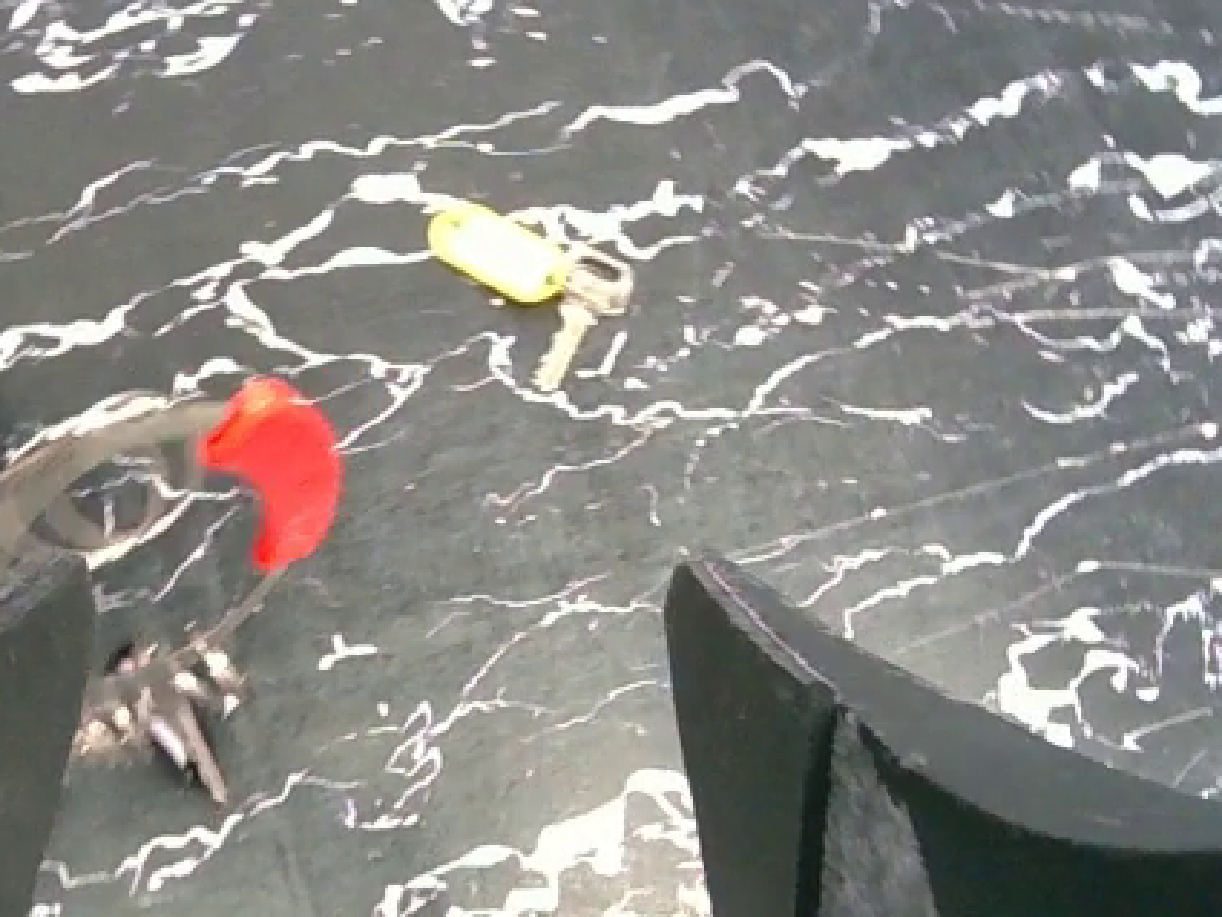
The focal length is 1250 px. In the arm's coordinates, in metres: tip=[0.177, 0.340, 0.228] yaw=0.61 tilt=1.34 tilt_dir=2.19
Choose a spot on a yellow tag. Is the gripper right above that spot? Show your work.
Yellow tag: at (484, 245)
Where the gripper would land: (421, 846)
Error right in the picture ≈ 0.022 m
Error up in the picture ≈ 0.187 m
Picture right, in the arm's axes = (cos(yaw), sin(yaw)) = (cos(0.61), sin(0.61)) = (0.820, 0.573)
Picture up, in the arm's axes = (-sin(yaw), cos(yaw)) = (-0.573, 0.820)
Move = error right × picture right + error up × picture up = 0.022 × (0.820, 0.573) + 0.187 × (-0.573, 0.820) = (-0.089, 0.166) m
Goal = tip + move = (0.177, 0.340) + (-0.089, 0.166) = (0.088, 0.506) m
Length of the move = √((-0.089)² + 0.166²) = 0.188 m
Lined up (within 0.02 m)? 0.188 ≥ 0.02, so no
